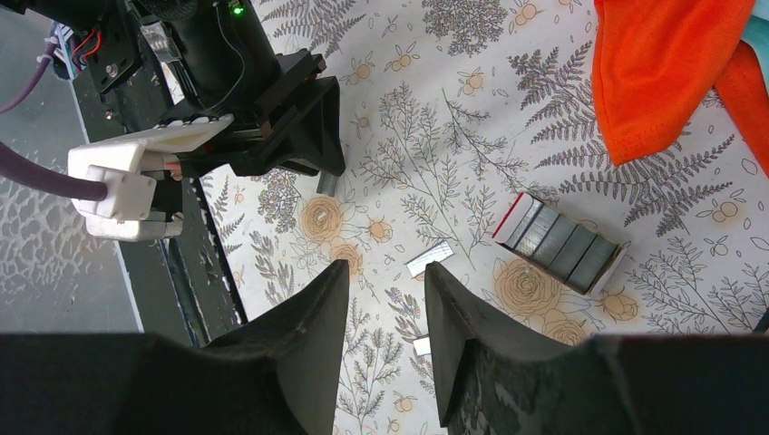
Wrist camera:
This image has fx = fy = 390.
<question>Quick question, how long is the small box?</question>
<answer>Estimated 7.5 cm.</answer>
<question>How far should the jaws open to grab the small box?</question>
<answer>The small box: about 3.9 cm.</answer>
<question>Need depth of the small box from the camera.</question>
<answer>I'd estimate 25.5 cm.</answer>
